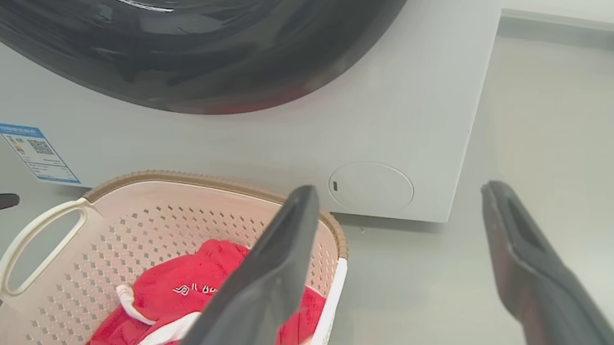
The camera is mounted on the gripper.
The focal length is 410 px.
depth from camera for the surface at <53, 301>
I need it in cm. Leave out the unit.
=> 44.2
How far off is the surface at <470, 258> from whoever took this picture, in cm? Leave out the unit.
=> 49.2
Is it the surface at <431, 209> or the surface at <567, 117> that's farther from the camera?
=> surface at <567, 117>
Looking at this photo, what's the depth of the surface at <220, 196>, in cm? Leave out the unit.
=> 47.3
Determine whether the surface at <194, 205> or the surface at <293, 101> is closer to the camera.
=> surface at <293, 101>
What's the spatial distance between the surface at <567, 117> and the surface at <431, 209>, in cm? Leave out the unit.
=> 38.1
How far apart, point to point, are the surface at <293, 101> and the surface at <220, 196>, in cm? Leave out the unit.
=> 14.0
